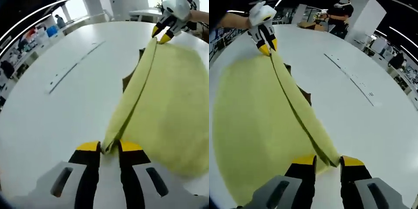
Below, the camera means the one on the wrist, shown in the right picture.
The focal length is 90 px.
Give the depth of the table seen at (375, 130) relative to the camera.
About 16.9 cm
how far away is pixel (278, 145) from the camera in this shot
About 10.4 cm
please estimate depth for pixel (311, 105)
About 17.3 cm
